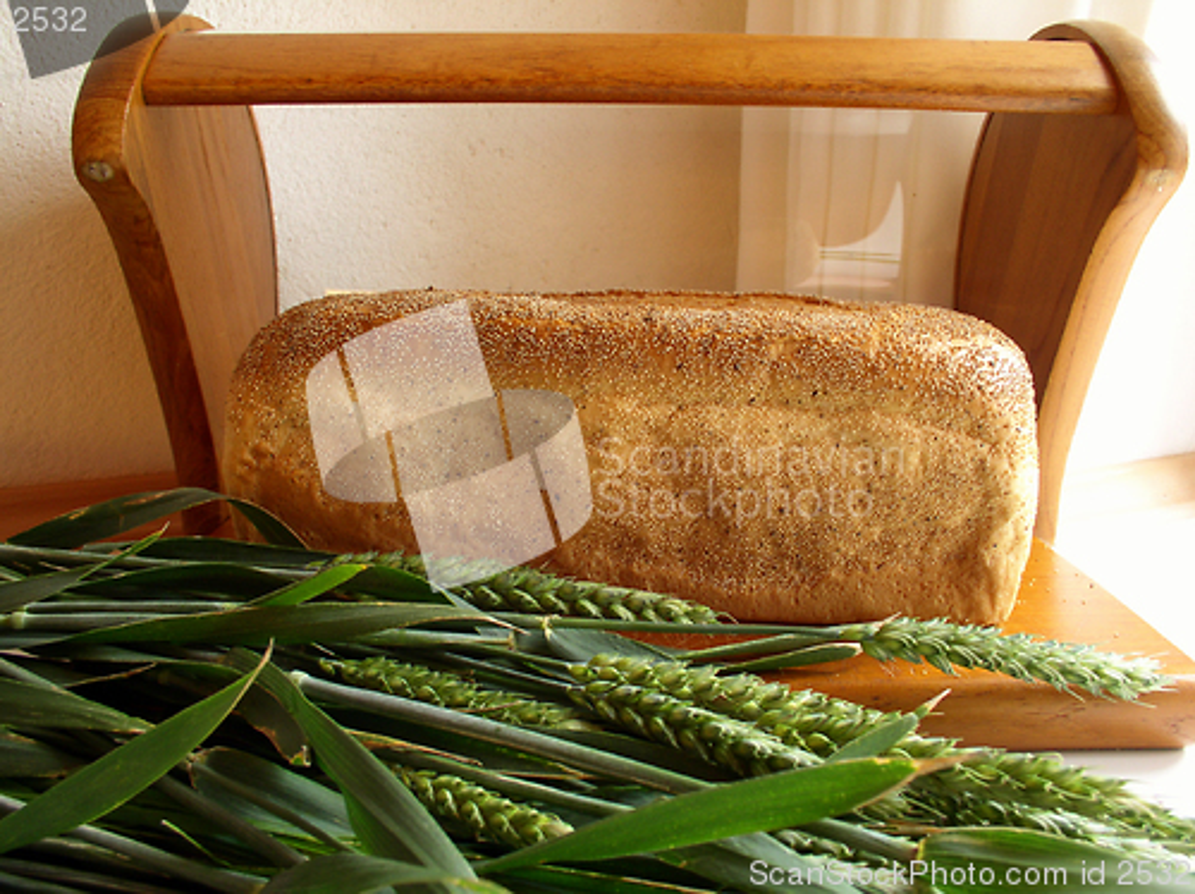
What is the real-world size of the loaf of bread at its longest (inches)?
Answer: It comes to about 12.4 inches.
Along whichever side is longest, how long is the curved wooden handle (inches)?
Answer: Estimated 15.5 inches.
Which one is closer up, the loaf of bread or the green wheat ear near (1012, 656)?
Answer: The green wheat ear is closer to the camera.
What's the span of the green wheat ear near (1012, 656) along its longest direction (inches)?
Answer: Looks like 3.5 inches.
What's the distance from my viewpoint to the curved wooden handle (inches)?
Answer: Its depth is about 17.7 inches.
